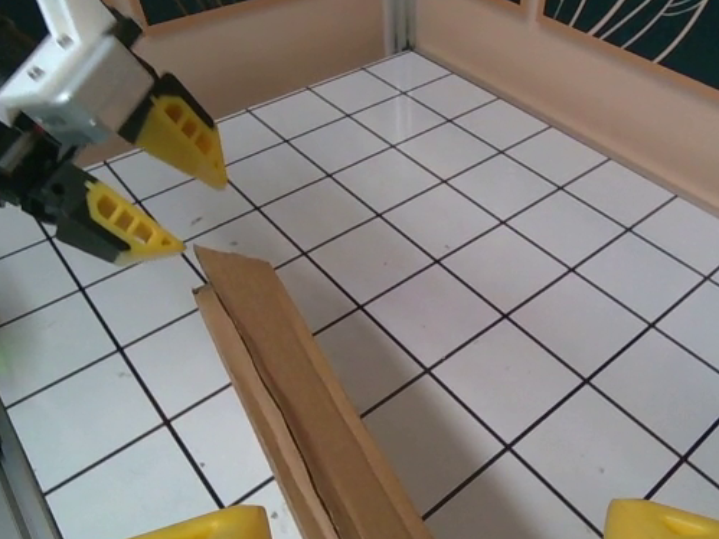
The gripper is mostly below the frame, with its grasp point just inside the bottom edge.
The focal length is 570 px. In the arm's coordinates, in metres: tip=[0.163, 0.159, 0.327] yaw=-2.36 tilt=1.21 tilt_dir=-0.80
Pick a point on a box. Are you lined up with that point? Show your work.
Box: at (324, 444)
Going straight down, the gripper lands: below the image
Error right in the image ~ -0.046 m
Error up in the image ~ 0.104 m
Image right, in the arm's axes = (cos(yaw), sin(yaw)) = (cos(-2.36), sin(-2.36)) = (-0.710, -0.704)
Image up, in the arm's axes = (-sin(yaw), cos(yaw)) = (0.704, -0.710)
Move = error right * image right + error up * image up = -0.046 * (-0.710, -0.704) + 0.104 * (0.704, -0.710) = (0.106, -0.041) m
Goal = tip + move = (0.163, 0.159) + (0.106, -0.041) = (0.269, 0.118) m
Length of the move = sqrt(0.106**2 + (-0.041)**2) = 0.114 m
Lined up (within 0.02 m)? 0.114 >= 0.02, so no
